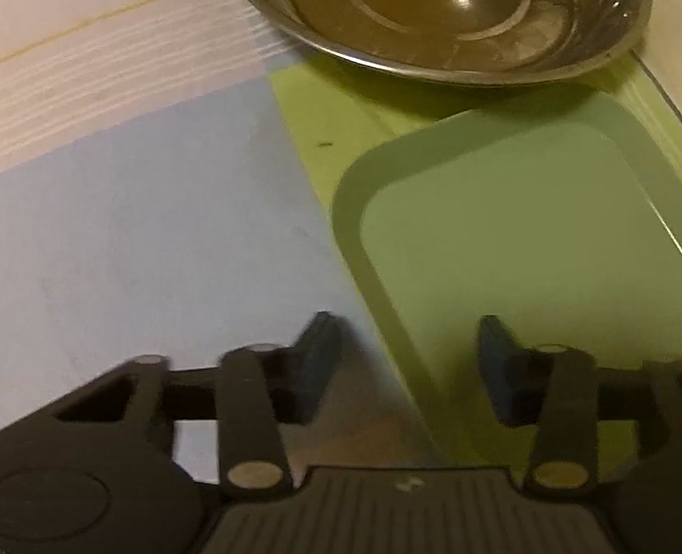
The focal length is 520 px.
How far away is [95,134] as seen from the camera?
0.671 feet

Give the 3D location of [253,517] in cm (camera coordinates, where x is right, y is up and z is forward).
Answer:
(-1.1, -2.9, 5.8)

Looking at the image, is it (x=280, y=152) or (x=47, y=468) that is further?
(x=280, y=152)

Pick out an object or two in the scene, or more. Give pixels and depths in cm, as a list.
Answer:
- table [106, 146]: 20.3 cm
- green plate [535, 237]: 18.5 cm

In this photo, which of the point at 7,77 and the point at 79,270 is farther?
the point at 7,77

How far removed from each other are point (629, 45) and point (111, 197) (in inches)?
8.68

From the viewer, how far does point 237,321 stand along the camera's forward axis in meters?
0.179

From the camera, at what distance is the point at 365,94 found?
0.675ft

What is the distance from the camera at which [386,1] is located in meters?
0.220

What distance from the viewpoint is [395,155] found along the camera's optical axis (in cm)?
19.2

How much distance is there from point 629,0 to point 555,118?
0.076 meters

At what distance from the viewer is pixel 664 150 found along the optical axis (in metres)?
0.196

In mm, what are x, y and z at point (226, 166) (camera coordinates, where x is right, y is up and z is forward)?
(-45, 42, 198)

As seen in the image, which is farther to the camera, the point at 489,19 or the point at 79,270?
the point at 489,19

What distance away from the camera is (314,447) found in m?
0.165

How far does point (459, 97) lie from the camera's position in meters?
0.204

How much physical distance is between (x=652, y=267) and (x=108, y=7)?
287 millimetres
